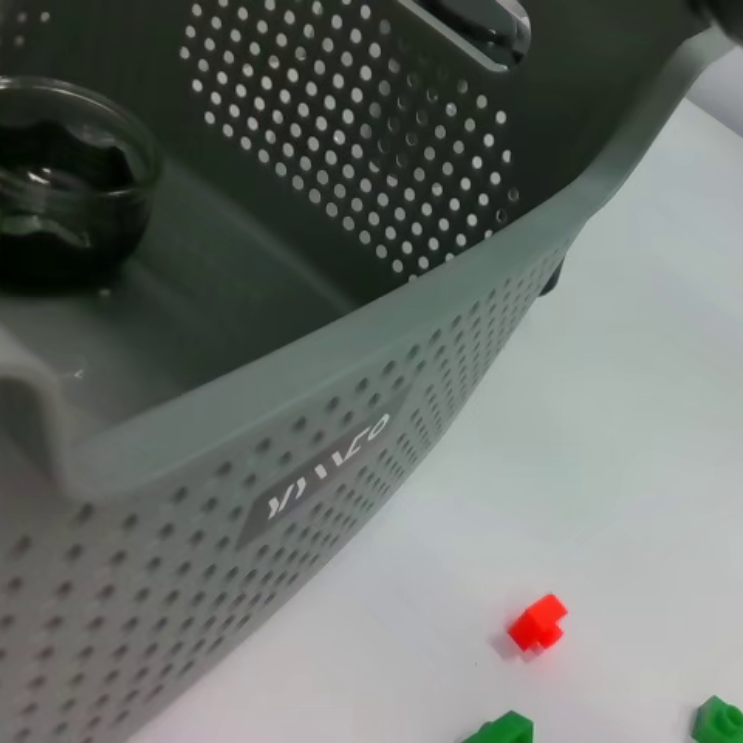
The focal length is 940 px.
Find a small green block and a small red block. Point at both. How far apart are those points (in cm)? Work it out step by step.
Small green block: pixel (709, 719), depth: about 33.8 cm
Small red block: pixel (534, 630), depth: about 33.2 cm
Offset across the image: about 7.0 cm
Depth offset = 33.8 - 33.2 = 0.6 cm
Total distance = sqrt(offset across the image^2 + depth offset^2) = sqrt(7.0^2 + 0.6^2) = 7.0 cm
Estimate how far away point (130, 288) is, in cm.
37.9
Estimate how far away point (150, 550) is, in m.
0.167
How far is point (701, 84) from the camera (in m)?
0.871
